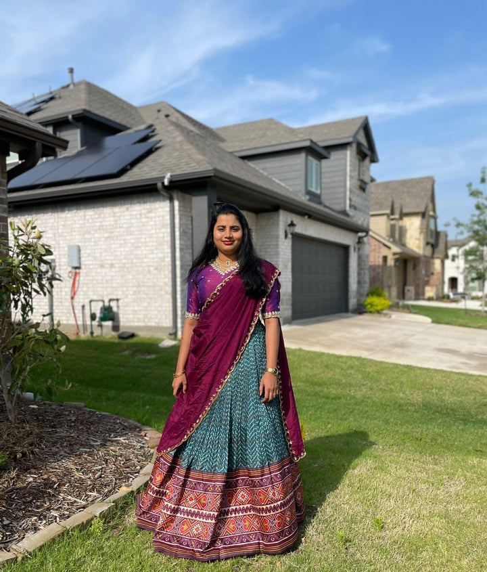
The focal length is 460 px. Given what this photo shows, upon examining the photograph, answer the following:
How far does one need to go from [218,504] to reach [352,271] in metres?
15.6

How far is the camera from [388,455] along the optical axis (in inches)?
160

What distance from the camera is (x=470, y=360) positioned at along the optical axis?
8.96 m

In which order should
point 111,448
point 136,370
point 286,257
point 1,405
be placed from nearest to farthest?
point 111,448 → point 1,405 → point 136,370 → point 286,257

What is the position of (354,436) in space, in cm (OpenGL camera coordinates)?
(111, -150, -458)

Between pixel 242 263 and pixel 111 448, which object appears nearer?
pixel 242 263

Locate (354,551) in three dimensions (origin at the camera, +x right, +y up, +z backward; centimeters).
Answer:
(64, -153, -265)

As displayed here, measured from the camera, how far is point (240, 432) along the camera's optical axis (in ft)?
8.86

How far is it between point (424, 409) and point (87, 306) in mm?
7912

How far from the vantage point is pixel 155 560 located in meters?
2.53

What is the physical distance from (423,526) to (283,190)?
12.4 metres

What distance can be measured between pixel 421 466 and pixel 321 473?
89 centimetres

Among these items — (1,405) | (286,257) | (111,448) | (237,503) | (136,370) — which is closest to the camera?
(237,503)

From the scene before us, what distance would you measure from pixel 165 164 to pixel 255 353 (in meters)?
8.06

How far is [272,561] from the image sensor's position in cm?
256

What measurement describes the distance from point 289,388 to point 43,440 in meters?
2.11

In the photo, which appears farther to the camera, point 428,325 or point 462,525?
point 428,325

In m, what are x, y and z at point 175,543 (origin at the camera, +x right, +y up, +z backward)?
(-0.38, -1.45, -2.59)

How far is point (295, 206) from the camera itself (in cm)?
1212

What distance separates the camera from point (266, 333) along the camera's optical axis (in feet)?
9.20

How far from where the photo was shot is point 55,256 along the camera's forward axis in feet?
36.3

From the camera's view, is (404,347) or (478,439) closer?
(478,439)

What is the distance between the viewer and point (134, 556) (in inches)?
101
